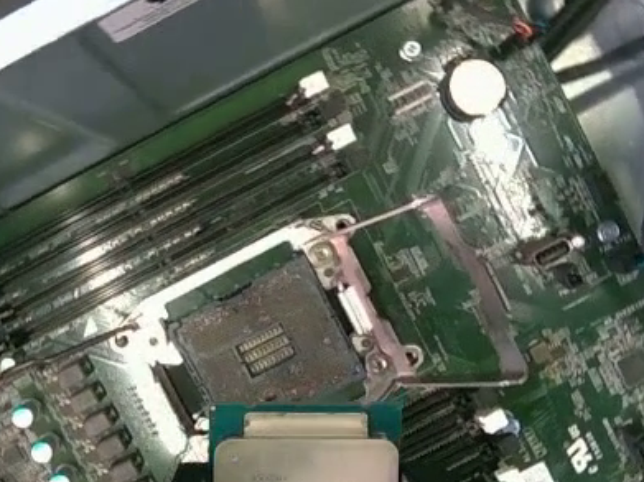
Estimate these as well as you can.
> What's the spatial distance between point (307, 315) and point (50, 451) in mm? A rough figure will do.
109
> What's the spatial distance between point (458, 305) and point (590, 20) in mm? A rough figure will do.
122
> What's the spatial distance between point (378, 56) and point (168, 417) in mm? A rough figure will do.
157
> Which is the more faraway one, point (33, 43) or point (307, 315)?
point (307, 315)
